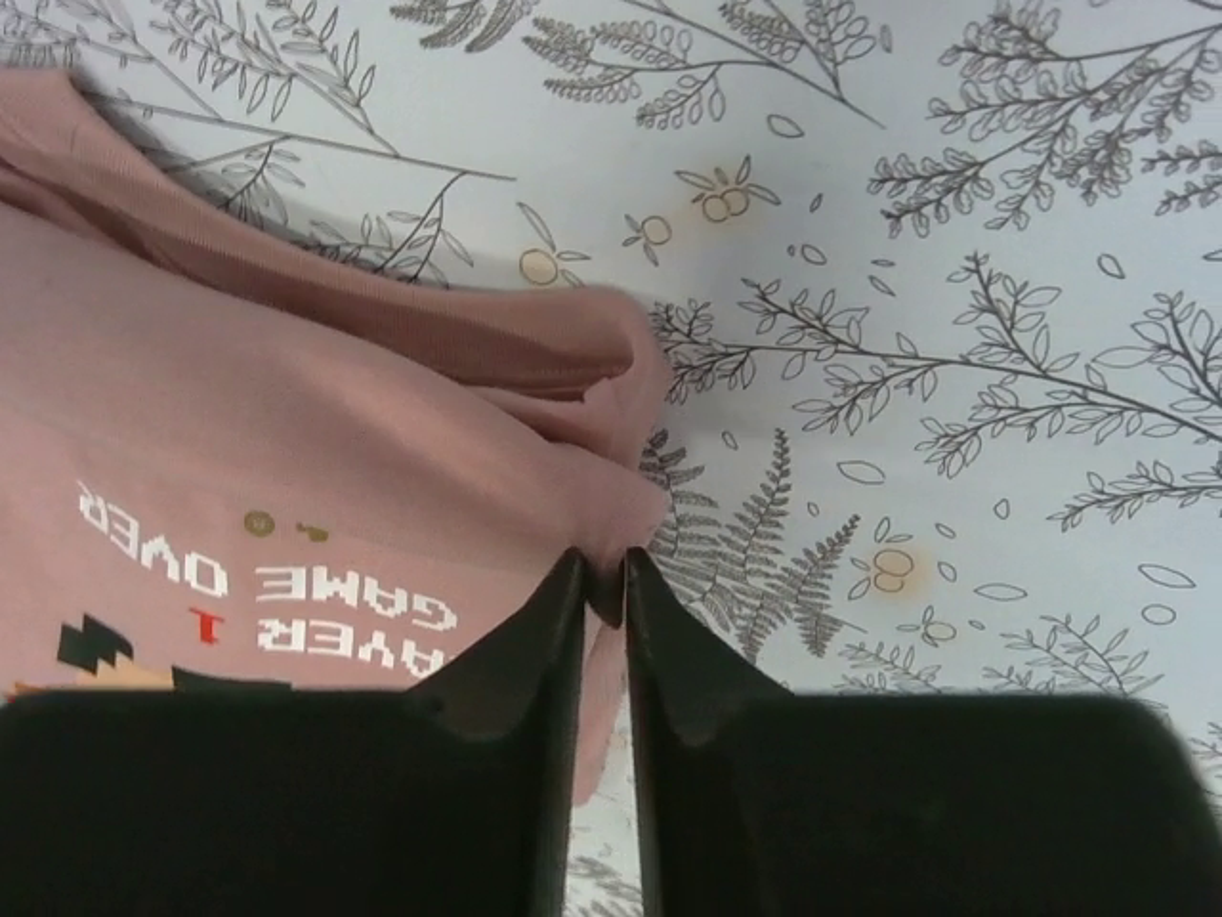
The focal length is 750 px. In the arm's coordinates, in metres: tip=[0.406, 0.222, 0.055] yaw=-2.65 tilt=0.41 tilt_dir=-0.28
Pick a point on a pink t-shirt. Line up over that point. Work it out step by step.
Pink t-shirt: pixel (291, 469)
Where the gripper would land: (619, 532)
Error right in the picture ~ -0.068 m
Error up in the picture ~ 0.010 m
Picture right, in the arm's axes = (cos(yaw), sin(yaw)) = (cos(-2.65), sin(-2.65)) = (-0.882, -0.472)
Picture up, in the arm's axes = (-sin(yaw), cos(yaw)) = (0.472, -0.882)
Move = error right * picture right + error up * picture up = -0.068 * (-0.882, -0.472) + 0.010 * (0.472, -0.882) = (0.065, 0.023) m
Goal = tip + move = (0.406, 0.222) + (0.065, 0.023) = (0.471, 0.245) m
Distance to move = sqrt(0.065**2 + 0.023**2) = 0.069 m
Lined up before the move (within 0.02 m)? 0.069 >= 0.02, so no
